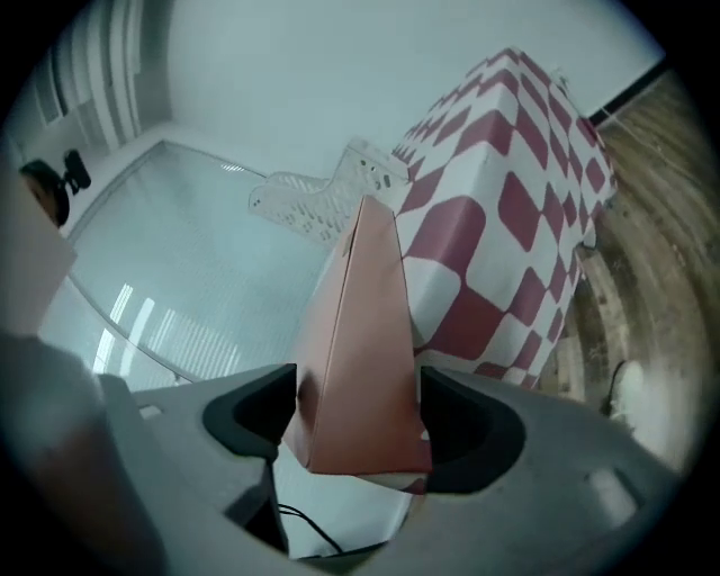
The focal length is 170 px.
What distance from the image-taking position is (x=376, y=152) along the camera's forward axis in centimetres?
26.4

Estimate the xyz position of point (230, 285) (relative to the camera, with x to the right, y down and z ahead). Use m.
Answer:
(-0.520, 0.007, 0.595)

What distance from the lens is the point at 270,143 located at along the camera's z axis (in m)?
0.870

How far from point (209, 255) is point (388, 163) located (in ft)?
2.526

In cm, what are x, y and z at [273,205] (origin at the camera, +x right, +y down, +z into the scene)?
(-21.7, -20.1, 38.9)

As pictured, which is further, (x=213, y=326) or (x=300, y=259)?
(x=300, y=259)

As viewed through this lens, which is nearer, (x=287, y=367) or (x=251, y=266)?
(x=287, y=367)

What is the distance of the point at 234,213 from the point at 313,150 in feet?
2.049

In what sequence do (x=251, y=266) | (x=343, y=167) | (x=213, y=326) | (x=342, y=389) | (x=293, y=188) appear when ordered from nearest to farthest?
(x=342, y=389) < (x=343, y=167) < (x=293, y=188) < (x=213, y=326) < (x=251, y=266)

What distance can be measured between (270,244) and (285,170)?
0.693 meters

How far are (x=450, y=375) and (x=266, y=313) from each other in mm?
693

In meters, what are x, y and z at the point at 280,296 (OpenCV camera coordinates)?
(-0.324, 0.055, 0.672)

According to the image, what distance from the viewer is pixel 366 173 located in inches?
11.53

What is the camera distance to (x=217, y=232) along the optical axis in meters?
0.636

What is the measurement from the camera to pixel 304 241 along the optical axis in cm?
82.0

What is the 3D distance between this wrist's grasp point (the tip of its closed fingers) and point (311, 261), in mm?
741

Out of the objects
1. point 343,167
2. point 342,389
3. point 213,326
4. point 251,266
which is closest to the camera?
point 342,389

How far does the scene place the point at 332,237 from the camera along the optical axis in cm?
45.3

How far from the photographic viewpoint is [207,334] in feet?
1.613

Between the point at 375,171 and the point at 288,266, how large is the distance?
58.9 centimetres

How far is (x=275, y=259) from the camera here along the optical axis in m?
0.721

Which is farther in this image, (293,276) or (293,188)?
(293,276)

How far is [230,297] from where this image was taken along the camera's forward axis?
579 mm

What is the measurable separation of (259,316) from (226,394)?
66.7 centimetres

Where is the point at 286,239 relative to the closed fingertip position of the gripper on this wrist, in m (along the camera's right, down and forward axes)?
(-0.345, -0.270, 0.675)

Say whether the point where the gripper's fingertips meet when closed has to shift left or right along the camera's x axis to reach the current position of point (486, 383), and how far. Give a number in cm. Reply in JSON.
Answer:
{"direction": "right", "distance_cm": 6.0}

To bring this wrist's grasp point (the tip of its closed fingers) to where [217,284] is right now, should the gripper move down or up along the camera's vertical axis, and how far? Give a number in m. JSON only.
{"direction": "up", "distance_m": 0.050}
